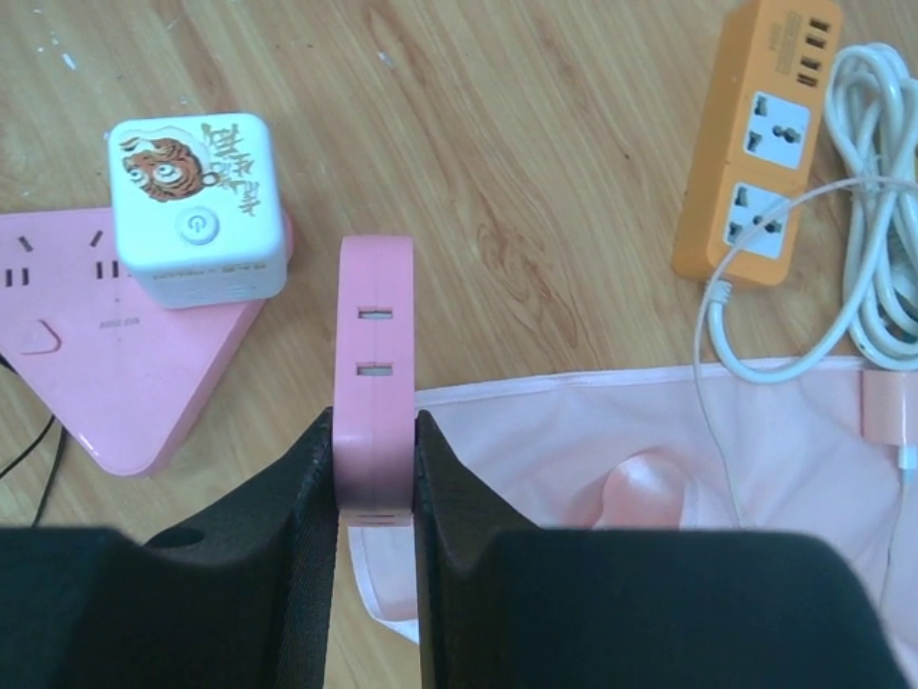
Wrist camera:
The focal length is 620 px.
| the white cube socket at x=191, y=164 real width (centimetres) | 5.5 |
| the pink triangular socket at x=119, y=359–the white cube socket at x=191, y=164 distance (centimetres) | 9.1 |
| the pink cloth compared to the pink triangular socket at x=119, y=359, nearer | pink triangular socket |
